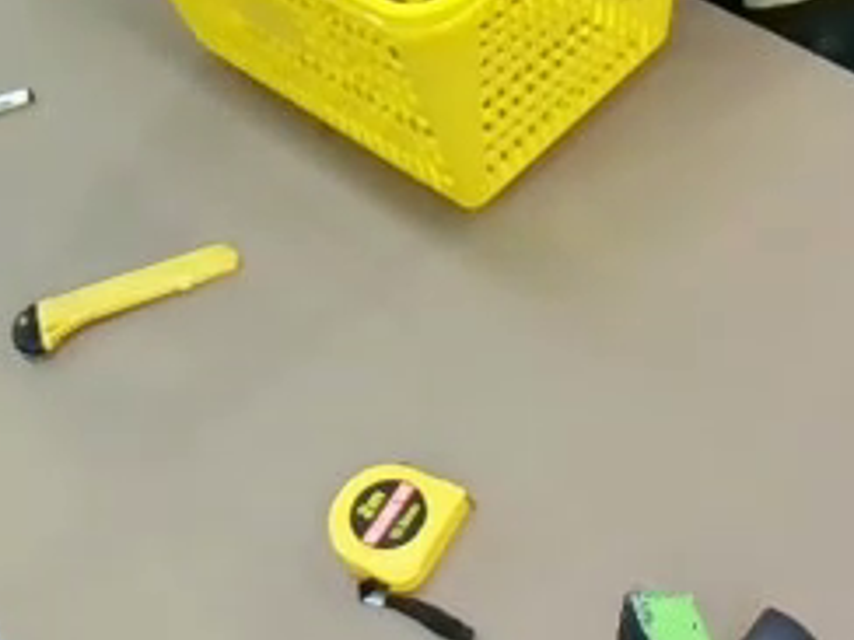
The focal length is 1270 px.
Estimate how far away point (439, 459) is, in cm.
64.3
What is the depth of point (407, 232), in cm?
74.7
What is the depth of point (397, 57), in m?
0.64
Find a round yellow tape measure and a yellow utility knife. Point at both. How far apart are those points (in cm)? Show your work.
Round yellow tape measure: at (397, 515), depth ≈ 60.7 cm
Yellow utility knife: at (54, 320), depth ≈ 76.4 cm
Difference in the image plane ≈ 20.9 cm
Depth difference = 76.4 - 60.7 = 15.7 cm
Distance = sqrt(difference in the image plane^2 + depth difference^2) = sqrt(20.9^2 + 15.7^2) = 26.1 cm
